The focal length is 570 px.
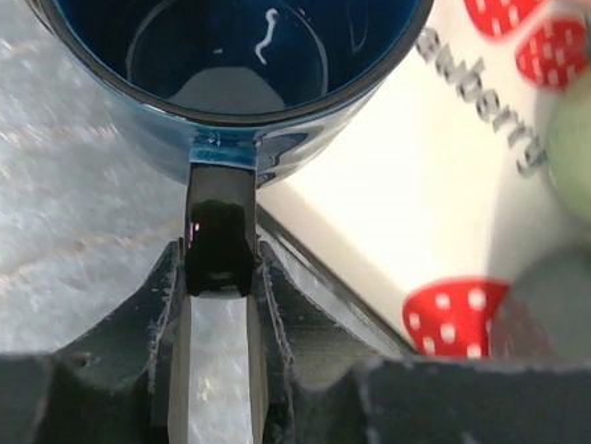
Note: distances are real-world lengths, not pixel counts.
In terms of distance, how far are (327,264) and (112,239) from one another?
0.09 meters

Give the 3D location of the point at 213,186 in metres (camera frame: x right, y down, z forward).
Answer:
(-0.018, -0.007, 0.120)

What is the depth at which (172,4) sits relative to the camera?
0.551ft

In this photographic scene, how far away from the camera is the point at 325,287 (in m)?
0.25

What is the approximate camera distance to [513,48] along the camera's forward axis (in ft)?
0.83

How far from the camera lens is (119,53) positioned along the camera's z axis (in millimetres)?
154

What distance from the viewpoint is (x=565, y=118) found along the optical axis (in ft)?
0.81

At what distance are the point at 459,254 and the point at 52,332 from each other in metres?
0.18

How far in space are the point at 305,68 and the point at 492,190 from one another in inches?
4.86

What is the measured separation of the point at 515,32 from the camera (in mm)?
251

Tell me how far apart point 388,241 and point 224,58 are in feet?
0.38

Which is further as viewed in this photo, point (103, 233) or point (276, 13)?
point (103, 233)

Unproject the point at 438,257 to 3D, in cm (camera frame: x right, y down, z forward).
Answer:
(6.2, 1.5, 26.0)

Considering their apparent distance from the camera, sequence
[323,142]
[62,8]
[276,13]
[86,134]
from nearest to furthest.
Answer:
[62,8] < [323,142] < [276,13] < [86,134]

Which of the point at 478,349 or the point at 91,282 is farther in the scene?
the point at 478,349

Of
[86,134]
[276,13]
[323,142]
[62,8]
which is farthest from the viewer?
[86,134]

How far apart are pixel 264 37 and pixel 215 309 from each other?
0.403 feet

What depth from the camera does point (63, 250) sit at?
9.13 inches

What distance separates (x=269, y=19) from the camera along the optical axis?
6.84 inches

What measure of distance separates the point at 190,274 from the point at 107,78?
0.04 meters

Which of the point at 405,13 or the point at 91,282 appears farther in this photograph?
the point at 91,282

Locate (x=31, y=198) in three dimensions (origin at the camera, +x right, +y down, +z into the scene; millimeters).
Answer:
(-110, -9, 226)

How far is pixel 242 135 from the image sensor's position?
0.372 ft
